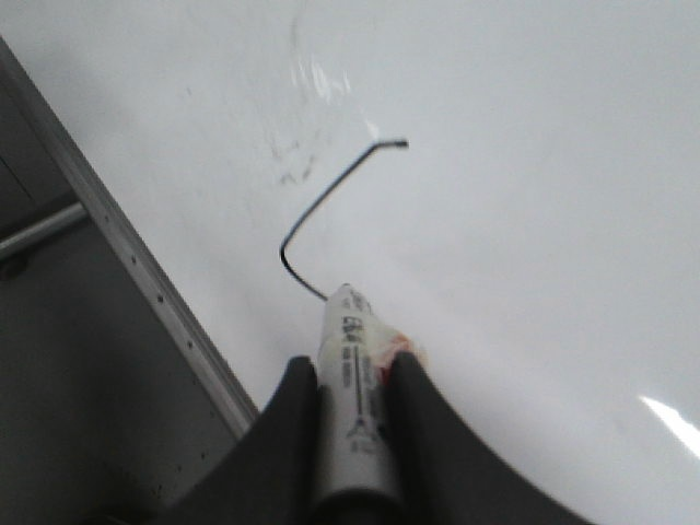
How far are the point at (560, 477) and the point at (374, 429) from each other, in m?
About 0.144 metres
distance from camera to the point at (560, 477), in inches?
About 8.0 inches
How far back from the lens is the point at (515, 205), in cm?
About 20.9 centimetres
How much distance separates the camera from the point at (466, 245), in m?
About 0.219 metres
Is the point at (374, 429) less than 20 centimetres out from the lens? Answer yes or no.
Yes
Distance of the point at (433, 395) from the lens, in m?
About 0.094 metres
